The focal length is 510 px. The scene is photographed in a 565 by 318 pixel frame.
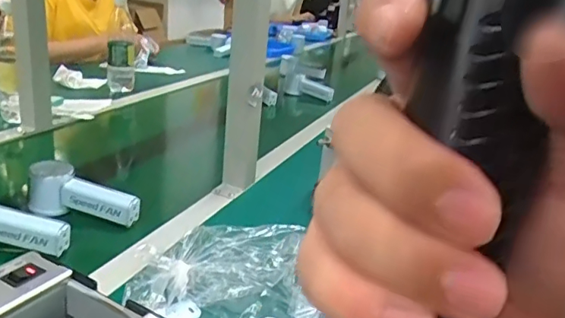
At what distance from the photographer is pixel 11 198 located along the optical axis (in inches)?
37.49

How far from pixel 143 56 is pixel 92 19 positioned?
18.3 centimetres

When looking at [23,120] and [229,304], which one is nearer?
[229,304]

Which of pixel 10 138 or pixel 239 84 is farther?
pixel 10 138

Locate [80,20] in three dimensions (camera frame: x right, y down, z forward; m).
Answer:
(-0.554, -0.379, 1.388)

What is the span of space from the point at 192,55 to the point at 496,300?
1.70 meters

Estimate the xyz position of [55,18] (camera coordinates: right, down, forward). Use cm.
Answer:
(-60.6, -37.5, 135.3)

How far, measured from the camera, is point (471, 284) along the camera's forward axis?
11.2cm

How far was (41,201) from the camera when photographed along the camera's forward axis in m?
0.65

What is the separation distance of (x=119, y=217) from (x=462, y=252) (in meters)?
0.59

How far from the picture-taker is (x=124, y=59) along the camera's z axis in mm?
1139

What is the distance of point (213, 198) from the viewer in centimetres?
75.8

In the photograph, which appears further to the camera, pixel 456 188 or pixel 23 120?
pixel 23 120

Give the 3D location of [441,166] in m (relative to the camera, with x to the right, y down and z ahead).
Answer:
(0.035, 0.002, 0.112)

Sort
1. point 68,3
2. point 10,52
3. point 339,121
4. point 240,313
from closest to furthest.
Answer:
point 339,121, point 240,313, point 10,52, point 68,3

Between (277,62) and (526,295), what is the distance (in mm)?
1426

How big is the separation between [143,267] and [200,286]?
70 millimetres

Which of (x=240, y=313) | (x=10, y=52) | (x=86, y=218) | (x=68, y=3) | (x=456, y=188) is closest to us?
(x=456, y=188)

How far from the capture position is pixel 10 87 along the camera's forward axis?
0.88 meters

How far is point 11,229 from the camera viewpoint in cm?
56.2

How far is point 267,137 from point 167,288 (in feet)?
2.75

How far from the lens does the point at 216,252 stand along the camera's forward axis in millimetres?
559

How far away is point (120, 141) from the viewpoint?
4.195ft
